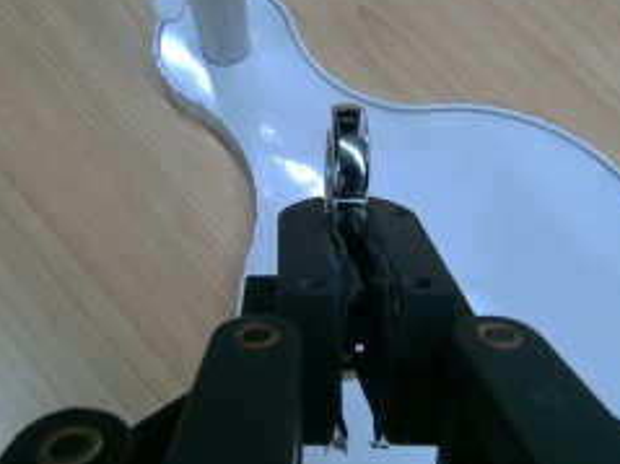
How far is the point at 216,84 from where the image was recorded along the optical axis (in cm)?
22.3

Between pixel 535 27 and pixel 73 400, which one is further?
pixel 535 27

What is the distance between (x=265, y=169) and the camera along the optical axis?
8.51 inches

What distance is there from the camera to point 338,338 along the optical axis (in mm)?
82

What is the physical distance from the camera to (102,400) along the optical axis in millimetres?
209

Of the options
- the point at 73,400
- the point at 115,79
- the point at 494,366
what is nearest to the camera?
the point at 494,366

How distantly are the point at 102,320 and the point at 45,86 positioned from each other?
10.3cm

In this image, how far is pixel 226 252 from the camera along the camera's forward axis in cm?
22.2

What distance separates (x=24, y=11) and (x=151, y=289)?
138 millimetres

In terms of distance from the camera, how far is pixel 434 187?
0.218 meters

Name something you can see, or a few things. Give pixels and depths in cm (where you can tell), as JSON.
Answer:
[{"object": "small shiny silver metal ring", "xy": [348, 159]}, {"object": "white pear-shaped stand", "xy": [551, 239], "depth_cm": 21.5}]

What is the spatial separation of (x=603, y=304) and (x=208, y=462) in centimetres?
19.6

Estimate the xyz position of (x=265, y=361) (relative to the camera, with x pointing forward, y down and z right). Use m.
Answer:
(0.068, 0.016, -0.005)

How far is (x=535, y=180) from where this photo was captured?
220mm

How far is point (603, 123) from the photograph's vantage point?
0.238 m

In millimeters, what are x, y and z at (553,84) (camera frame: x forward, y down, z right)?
(241, -64, 104)

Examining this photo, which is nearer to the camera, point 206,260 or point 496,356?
point 496,356
